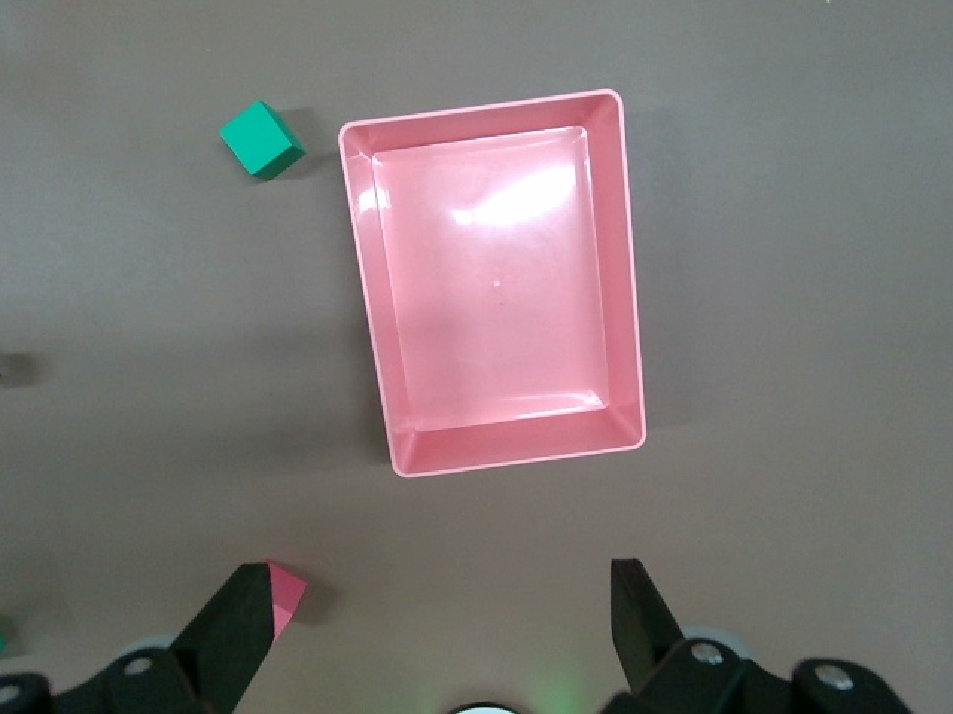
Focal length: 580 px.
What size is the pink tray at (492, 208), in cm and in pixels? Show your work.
True span ≈ 32.4 cm
Opposite edges: (478, 107), (523, 461)
Span in the image = sqrt((523 - 478)^2 + (461 - 107)^2) = 357 px
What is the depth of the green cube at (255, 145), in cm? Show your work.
True span ≈ 5.5 cm
Opposite edges: (238, 159), (285, 123)
Span in the image = sqrt((285 - 238)^2 + (159 - 123)^2) = 59 px
Distance from the camera = focal length * true span / span in the image = 580 * 5.5 / 59 = 54.1 cm
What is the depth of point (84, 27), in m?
0.55
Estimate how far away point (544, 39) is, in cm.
55.5
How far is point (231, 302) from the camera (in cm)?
60.5
